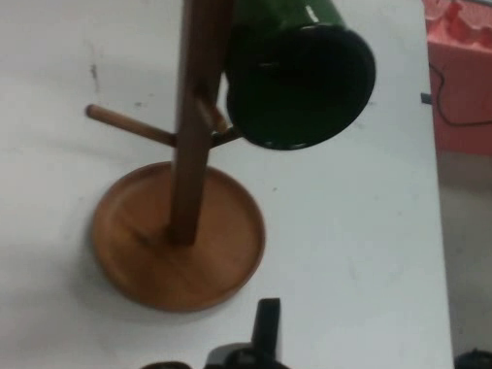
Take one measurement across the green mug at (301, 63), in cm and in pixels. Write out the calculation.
Actual size ≈ 8.7 cm
Opposite edges: (226, 63), (374, 63)
Size in the image = 374 − 226 = 148 px
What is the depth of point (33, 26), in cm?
63.9
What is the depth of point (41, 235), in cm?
51.1
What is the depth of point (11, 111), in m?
0.573
